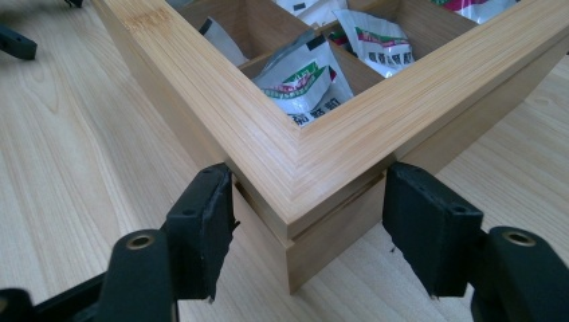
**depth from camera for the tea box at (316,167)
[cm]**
7.7 centimeters

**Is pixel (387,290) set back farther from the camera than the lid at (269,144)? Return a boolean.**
True

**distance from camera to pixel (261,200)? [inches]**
3.0 inches

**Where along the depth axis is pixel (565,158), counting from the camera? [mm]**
191 millimeters

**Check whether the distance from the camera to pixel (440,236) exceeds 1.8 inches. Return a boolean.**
True

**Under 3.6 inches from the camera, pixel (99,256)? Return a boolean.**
False

